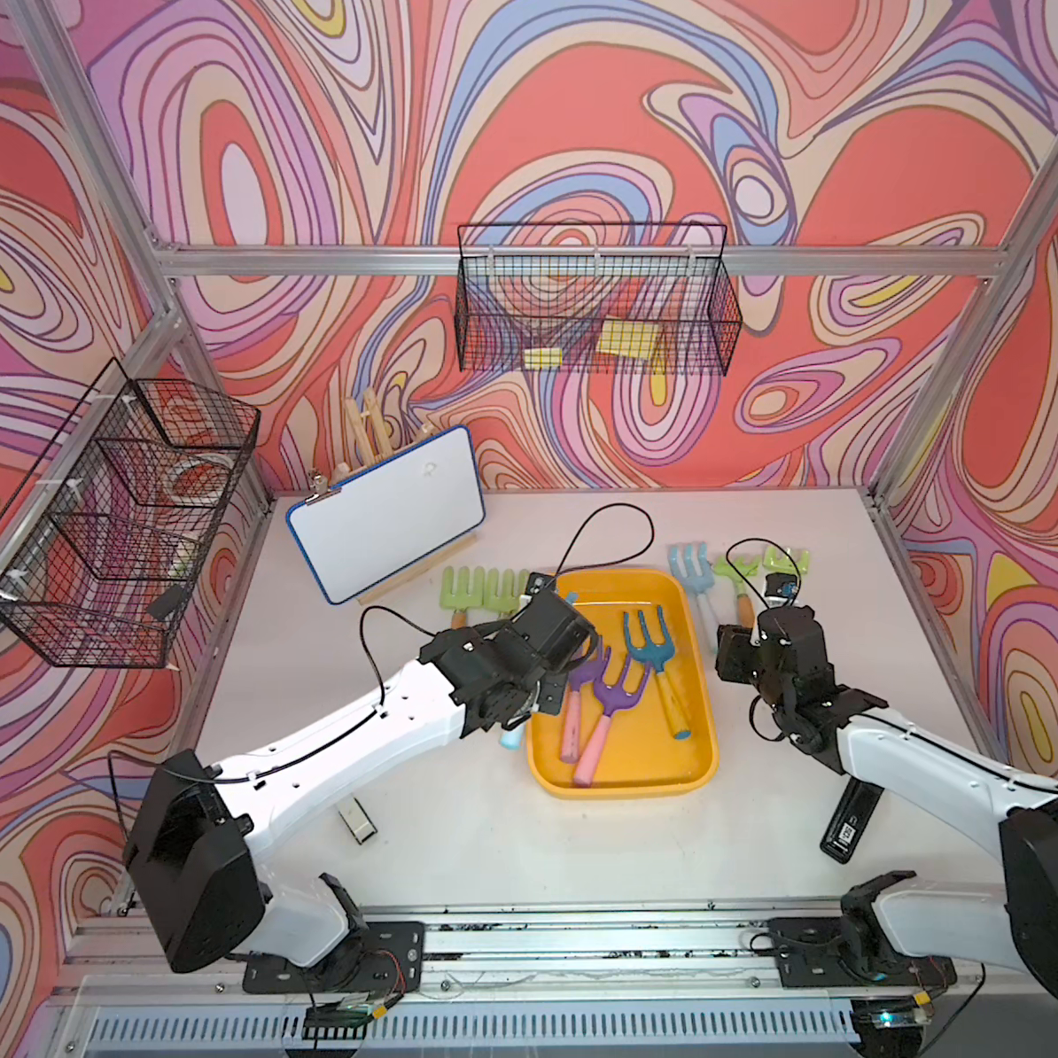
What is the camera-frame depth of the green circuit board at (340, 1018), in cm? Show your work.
Actual size ~ 8.6 cm
Edges: (303, 1026), (376, 1011)
Size in the image = sqrt((376 - 303)**2 + (1026 - 1011)**2) = 75 px
Focal length ~ 650 px
Depth = focal length * actual size / size in the image = 650 * 8.6 / 75 = 74.5 cm
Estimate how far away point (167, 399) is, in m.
0.956
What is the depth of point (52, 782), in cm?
74.9
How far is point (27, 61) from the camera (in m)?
0.713
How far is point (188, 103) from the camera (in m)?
0.780
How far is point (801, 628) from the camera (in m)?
0.673
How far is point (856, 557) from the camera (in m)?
1.133
